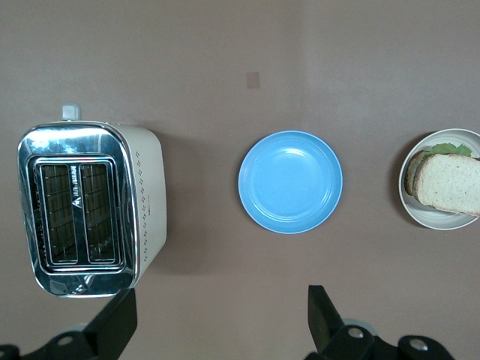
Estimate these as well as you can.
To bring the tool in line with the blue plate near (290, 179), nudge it right.
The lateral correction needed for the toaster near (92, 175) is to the left.
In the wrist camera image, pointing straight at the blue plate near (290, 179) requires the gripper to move up.
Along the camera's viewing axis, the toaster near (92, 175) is forty centimetres out.
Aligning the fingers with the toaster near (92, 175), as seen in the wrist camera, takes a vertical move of five centimetres up.
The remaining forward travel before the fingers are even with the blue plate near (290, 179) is forty-one centimetres.
